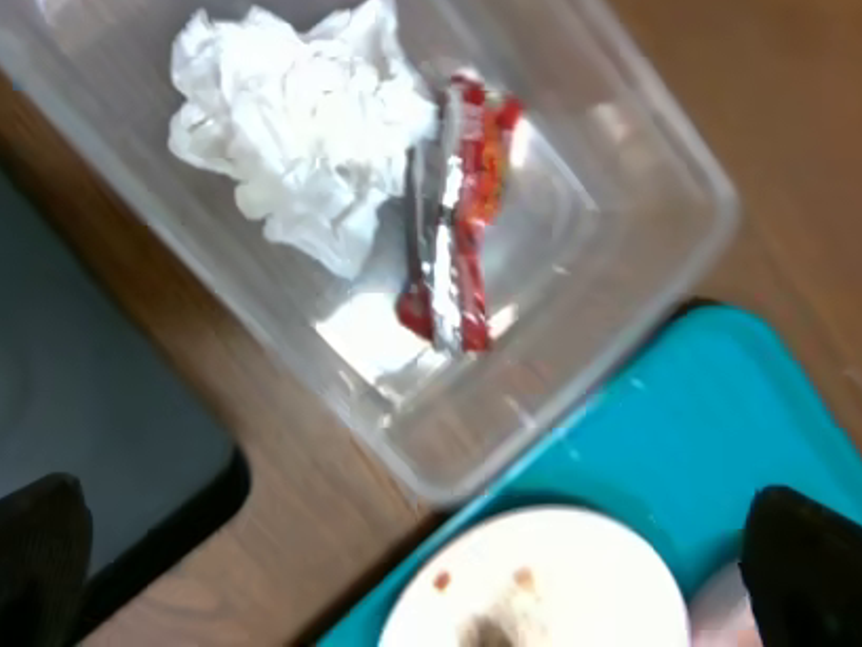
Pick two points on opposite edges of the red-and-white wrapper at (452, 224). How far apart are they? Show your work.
True size ≈ 13.4 cm
Edges: (436, 346), (473, 77)
Apparent size = √((473 − 436)² + (346 − 77)²) = 272 px
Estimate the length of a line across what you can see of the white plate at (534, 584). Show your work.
True size ≈ 15.0 cm
Edges: (414, 576), (671, 576)
Apparent size = 671 − 414 = 257 px
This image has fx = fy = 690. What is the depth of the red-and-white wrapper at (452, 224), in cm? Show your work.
Depth = focal length × true size ÷ apparent size = 690 × 13.4 ÷ 272 = 34.0 cm
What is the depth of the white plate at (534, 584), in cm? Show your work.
Depth = focal length × true size ÷ apparent size = 690 × 15.0 ÷ 257 = 40.3 cm
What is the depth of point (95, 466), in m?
0.337
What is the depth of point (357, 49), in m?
0.321
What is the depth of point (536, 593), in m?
0.384
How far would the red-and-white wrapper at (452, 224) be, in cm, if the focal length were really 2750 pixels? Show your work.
Depth = focal length × true size ÷ apparent size = 2750 × 13.4 ÷ 272 = 135.5 cm
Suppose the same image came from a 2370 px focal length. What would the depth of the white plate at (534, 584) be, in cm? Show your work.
Depth = focal length × true size ÷ apparent size = 2370 × 15.0 ÷ 257 = 138.3 cm
